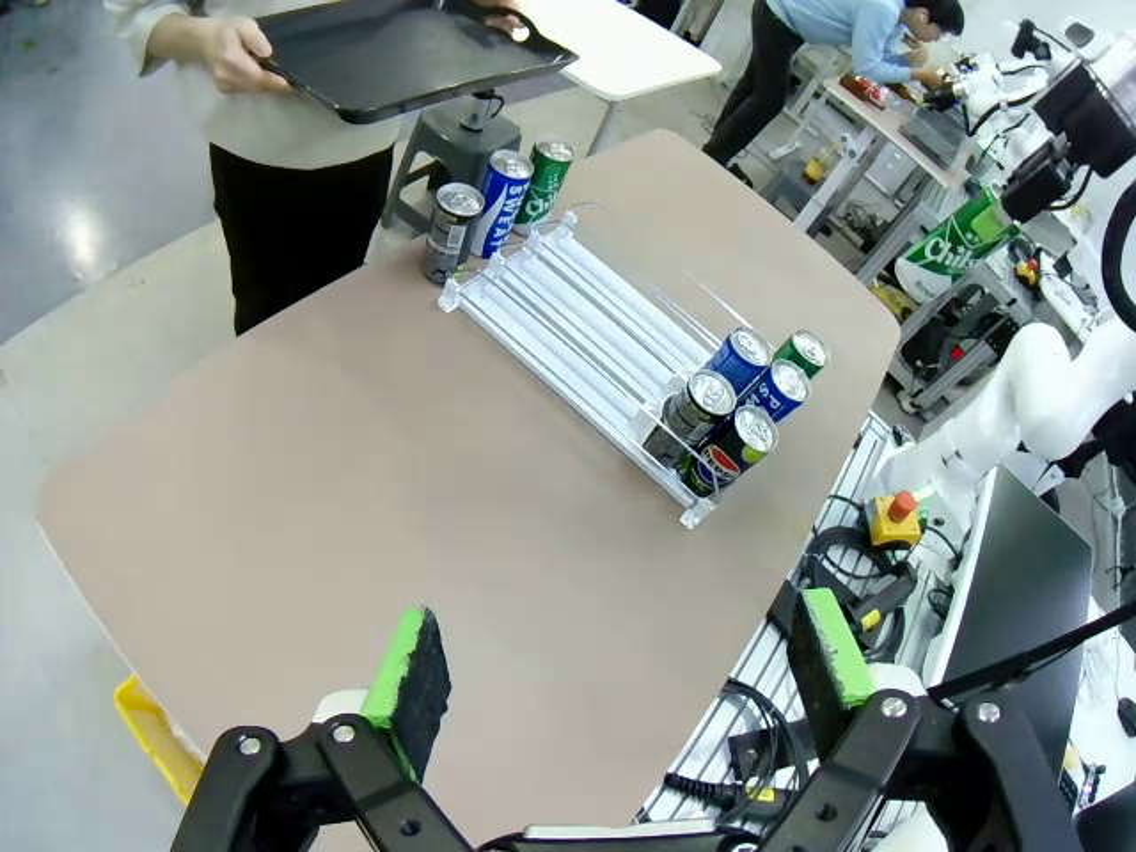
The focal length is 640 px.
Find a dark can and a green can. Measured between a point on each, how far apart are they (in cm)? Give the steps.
Dark can: pixel (703, 403), depth: about 60.2 cm
Green can: pixel (551, 158), depth: about 72.7 cm
Difference in the image plane: about 33.7 cm
Depth difference = 72.7 - 60.2 = 12.5 cm
Straight-line distance = sqrt(difference in the image plane^2 + depth difference^2) = sqrt(33.7^2 + 12.5^2) = 35.9 cm
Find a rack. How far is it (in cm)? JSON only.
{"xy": [613, 345], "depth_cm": 76.4}
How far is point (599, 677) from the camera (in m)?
0.557
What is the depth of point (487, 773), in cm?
48.0
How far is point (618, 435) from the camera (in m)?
0.693
